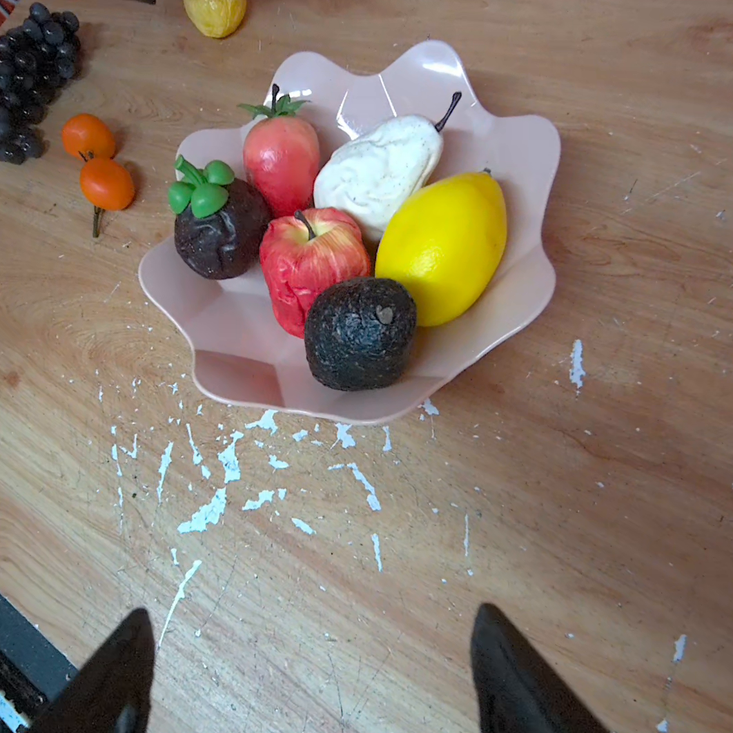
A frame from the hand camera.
Question: Moving rightward in the image from the red apple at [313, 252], is the gripper heading toward or away from the lemon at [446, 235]?
Answer: Toward.

Question: Sliding the red apple straight sideways in the image until it meets the lemon, which direction would it travel: left or right?
Answer: Right.

